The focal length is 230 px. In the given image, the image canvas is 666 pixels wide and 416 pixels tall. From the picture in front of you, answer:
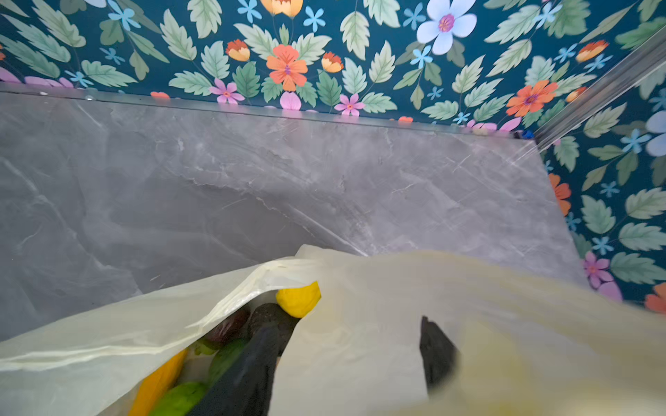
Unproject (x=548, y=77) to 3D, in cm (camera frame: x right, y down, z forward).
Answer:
(37.7, -21.9, 44.1)

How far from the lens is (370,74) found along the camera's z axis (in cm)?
43.1

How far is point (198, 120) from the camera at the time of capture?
0.436 meters

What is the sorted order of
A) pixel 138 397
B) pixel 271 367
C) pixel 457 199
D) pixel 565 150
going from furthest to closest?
pixel 565 150 → pixel 457 199 → pixel 138 397 → pixel 271 367

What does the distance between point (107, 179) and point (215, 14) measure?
0.965 feet

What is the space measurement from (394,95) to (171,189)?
0.431 meters

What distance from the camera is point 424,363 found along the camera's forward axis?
0.292 feet

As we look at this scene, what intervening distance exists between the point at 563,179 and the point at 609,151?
0.095 metres

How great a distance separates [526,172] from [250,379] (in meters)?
0.603

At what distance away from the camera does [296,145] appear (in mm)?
445

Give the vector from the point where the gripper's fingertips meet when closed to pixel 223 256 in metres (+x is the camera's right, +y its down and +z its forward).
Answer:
(-0.186, 0.027, 0.256)

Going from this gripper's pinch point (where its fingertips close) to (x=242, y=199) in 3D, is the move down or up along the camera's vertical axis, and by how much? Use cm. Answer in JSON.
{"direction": "up", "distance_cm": 5.3}

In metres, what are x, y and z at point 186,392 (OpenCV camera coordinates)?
(-0.168, 0.186, 0.242)

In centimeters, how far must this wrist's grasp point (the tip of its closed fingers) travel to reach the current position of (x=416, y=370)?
30.4

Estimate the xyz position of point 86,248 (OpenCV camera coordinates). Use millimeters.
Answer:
(-368, 62, 329)

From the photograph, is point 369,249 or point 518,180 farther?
point 518,180

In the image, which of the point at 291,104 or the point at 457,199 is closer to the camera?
the point at 457,199

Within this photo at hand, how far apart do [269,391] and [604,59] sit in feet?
2.144

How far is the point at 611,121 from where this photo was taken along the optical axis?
1.474 ft

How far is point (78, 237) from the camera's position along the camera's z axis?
332 millimetres

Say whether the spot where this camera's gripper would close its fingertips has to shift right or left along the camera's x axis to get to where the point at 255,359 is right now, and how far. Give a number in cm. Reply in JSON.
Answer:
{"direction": "left", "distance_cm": 2.8}

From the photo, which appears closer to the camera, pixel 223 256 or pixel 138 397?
pixel 138 397

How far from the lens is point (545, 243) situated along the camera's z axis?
17.20 inches

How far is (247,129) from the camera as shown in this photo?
443mm

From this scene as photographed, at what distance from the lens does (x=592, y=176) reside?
1.562ft

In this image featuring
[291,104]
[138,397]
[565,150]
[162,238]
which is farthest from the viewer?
[565,150]

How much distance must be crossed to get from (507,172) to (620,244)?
22.0cm
